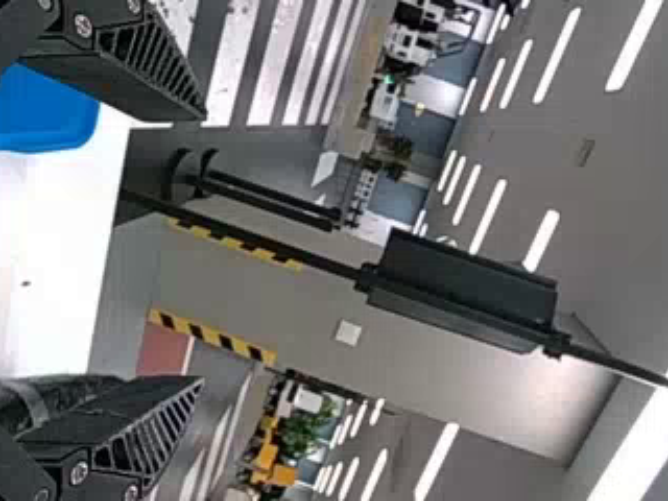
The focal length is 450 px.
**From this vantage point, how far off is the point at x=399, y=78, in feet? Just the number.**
28.7

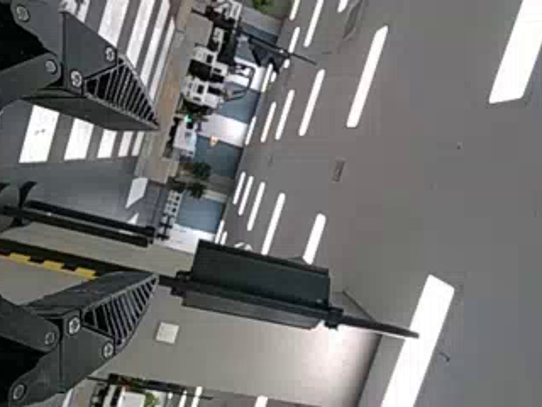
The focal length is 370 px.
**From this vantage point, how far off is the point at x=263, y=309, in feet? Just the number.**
5.8

